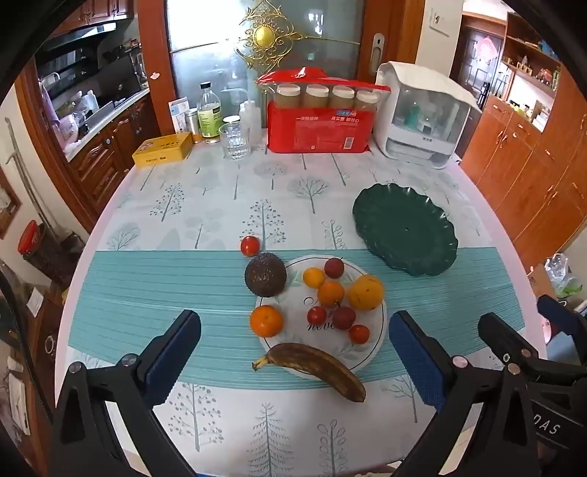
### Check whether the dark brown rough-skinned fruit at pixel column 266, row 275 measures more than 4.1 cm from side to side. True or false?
true

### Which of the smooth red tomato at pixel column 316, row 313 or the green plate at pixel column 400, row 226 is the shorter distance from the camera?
the smooth red tomato

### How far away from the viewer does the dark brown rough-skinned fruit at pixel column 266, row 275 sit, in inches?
12.1 in

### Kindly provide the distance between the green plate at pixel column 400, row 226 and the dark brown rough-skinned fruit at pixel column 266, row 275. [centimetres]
29.9 cm

